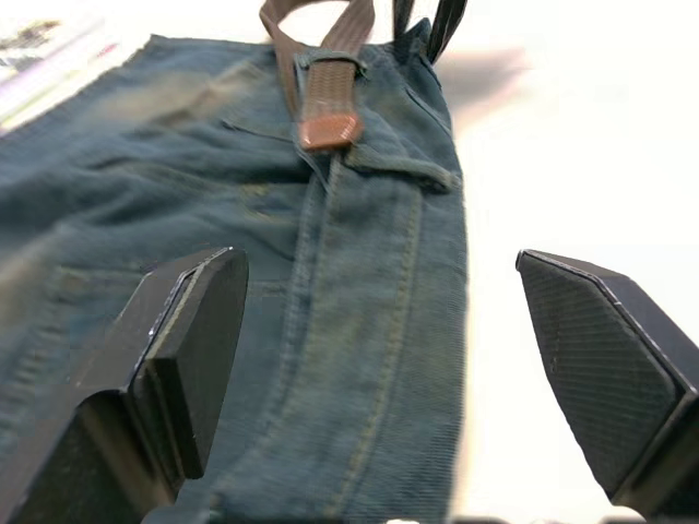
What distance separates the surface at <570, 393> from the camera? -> About 80 mm.
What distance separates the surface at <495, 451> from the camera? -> About 137 mm.
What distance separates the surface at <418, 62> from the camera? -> About 273 mm.
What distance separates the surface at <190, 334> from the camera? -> About 64 mm.
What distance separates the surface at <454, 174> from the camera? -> About 216 mm.
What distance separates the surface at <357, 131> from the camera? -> About 214 mm.
